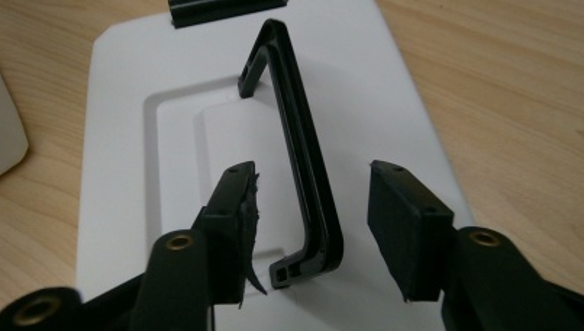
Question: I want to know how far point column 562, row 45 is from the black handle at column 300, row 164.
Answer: Roughly 21.4 centimetres.

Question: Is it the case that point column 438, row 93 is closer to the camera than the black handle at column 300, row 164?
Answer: No.

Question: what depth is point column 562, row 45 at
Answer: Roughly 19.9 centimetres.

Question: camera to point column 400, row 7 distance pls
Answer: Roughly 21.8 centimetres.

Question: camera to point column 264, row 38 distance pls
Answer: Roughly 12.2 centimetres.

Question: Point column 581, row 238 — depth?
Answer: Roughly 15.6 centimetres.

